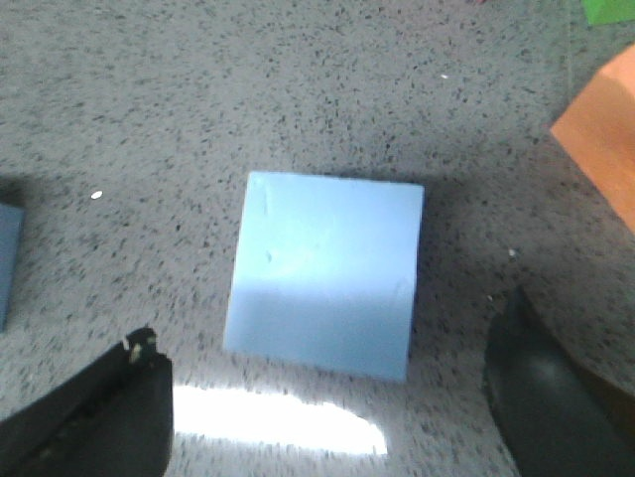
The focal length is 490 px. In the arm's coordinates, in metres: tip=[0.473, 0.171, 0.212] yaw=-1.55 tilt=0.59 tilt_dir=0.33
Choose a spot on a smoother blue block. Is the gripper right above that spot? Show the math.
Smoother blue block: pixel (324, 270)
Going straight down, the gripper lands at: (350, 353)
Error right in the image ≈ -0.006 m
Error up in the image ≈ 0.025 m
Image right, in the arm's axes = (cos(yaw), sin(yaw)) = (cos(-1.55), sin(-1.55)) = (0.021, -1.000)
Image up, in the arm's axes = (-sin(yaw), cos(yaw)) = (1.000, 0.021)
Move = error right · image right + error up · image up = -0.006 · (0.021, -1.000) + 0.025 · (1.000, 0.021) = (0.025, 0.007) m
New position = tip + move = (0.473, 0.171) + (0.025, 0.007) = (0.498, 0.178) m
Distance to move = √(0.025² + 0.007²) = 0.026 m
Lined up (within 0.02 m)? 0.026 ≥ 0.02, so no
